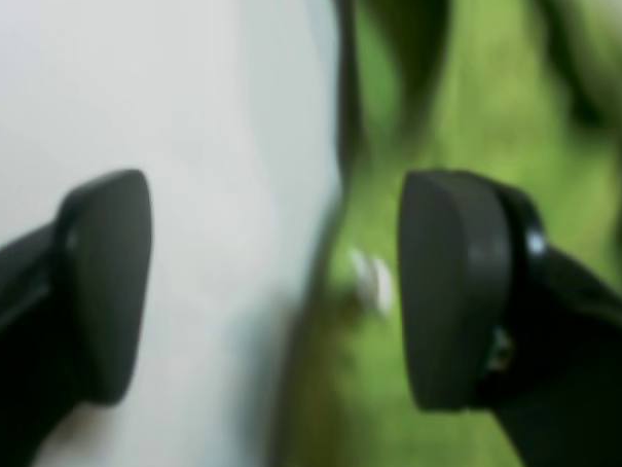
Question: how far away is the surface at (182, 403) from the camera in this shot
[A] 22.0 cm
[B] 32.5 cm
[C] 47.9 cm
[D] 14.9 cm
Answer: [D] 14.9 cm

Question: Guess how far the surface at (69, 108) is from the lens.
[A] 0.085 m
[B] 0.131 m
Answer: [B] 0.131 m

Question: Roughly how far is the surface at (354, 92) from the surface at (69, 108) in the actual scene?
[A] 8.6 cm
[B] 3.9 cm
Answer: [A] 8.6 cm

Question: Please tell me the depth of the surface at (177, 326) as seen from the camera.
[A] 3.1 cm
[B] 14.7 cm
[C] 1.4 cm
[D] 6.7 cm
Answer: [B] 14.7 cm

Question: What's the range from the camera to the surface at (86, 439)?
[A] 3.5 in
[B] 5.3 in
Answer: [B] 5.3 in

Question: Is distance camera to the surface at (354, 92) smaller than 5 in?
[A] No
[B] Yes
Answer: [A] No

